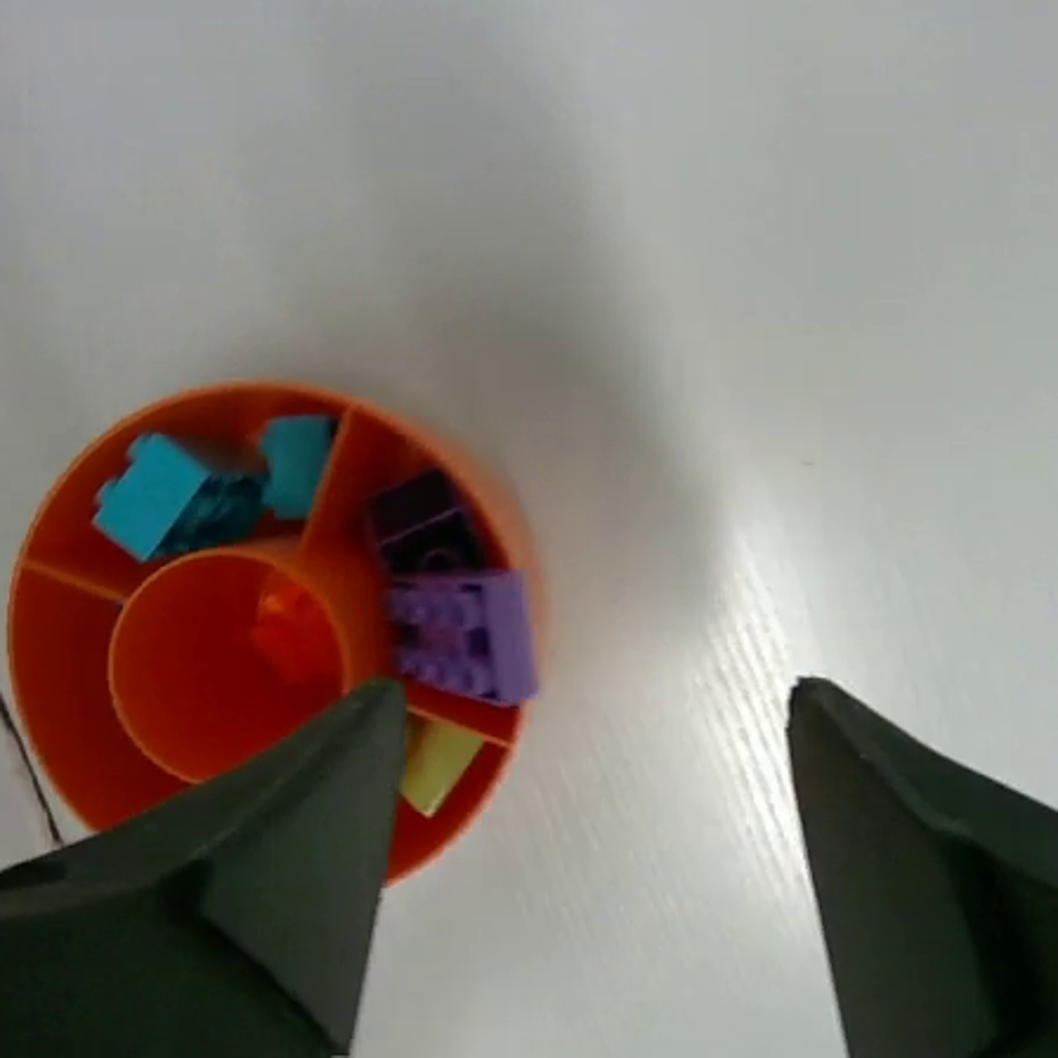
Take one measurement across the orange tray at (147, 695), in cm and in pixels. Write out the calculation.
Physical size ≈ 14.2 cm
Edges: (13, 674), (459, 452)
Size in pixels = √((459 − 13)² + (674 − 452)²) = 498 px
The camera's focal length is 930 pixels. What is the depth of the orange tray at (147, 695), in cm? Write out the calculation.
Distance = focal length × physical size / size in pixels = 930 × 14.2 / 498 = 26.5 cm
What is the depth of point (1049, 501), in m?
0.341
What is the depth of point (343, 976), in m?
0.116
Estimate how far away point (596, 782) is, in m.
0.353
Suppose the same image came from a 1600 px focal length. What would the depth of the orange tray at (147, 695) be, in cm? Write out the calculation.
Distance = focal length × physical size / size in pixels = 1600 × 14.2 / 498 = 45.6 cm
